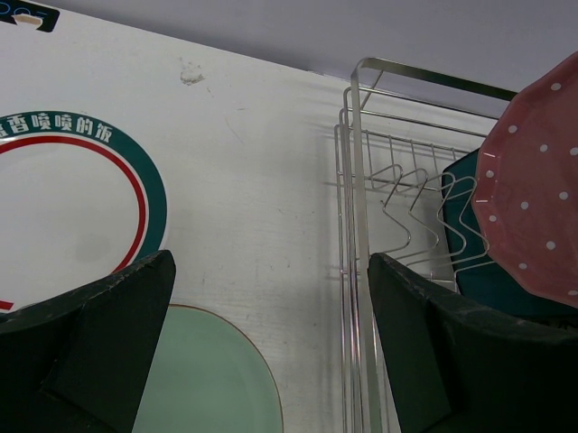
[request] What lateral offset separates the teal plate near x=209, y=383 from the gripper's fingertips?
[reply] 0.055 m to the left
[request] how far forward along the tool axis is the rack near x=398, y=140 relative to the finger tips
[reply] 0.284 m
[request] The speckled plate near x=525, y=203 closer than 0.5 m to the fingertips? Yes or no?
[reply] yes
[request] Does the rack lie on the left-hand or right-hand side of the gripper?
[reply] right
